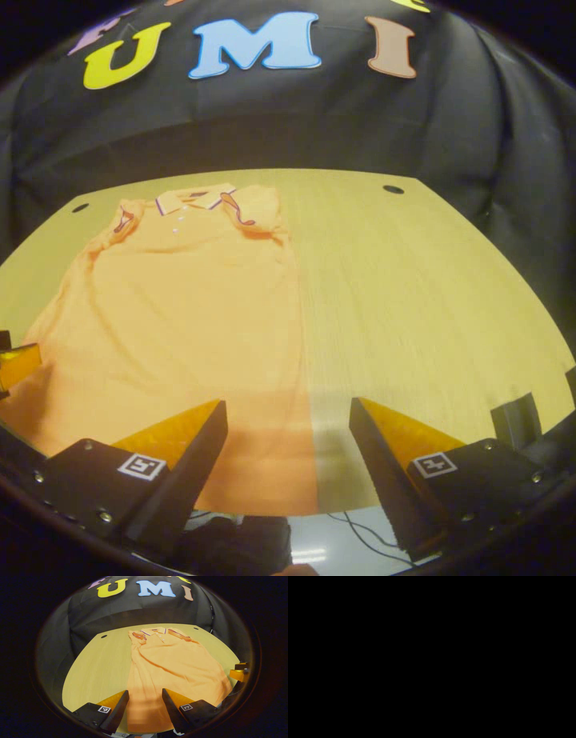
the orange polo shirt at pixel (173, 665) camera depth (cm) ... 22.7
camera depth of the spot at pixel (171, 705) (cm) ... 8.1
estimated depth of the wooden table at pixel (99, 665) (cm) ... 26.9
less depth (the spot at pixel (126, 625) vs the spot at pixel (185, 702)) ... spot at pixel (185, 702)
